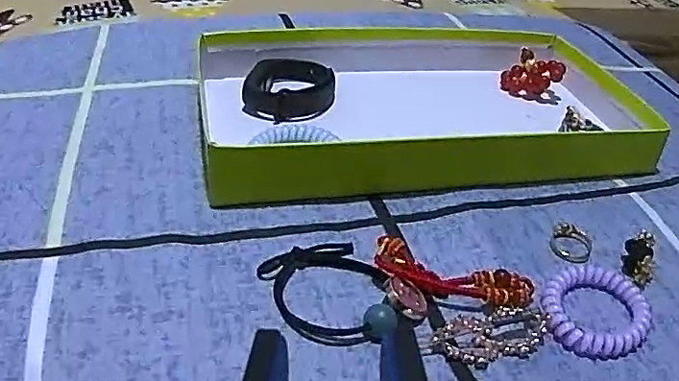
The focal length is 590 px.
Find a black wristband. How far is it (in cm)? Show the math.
Pixel: (293, 103)
Edges: (242, 90), (334, 90)
Span in pixels = 334 − 242 = 92 px
Physical span ≈ 5.6 cm
Distance from the camera = focal length × physical span / span in pixels = 590 × 5.6 / 92 = 35.9 cm
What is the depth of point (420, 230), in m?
0.277
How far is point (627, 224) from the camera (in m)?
0.293
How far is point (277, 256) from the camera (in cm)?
25.2
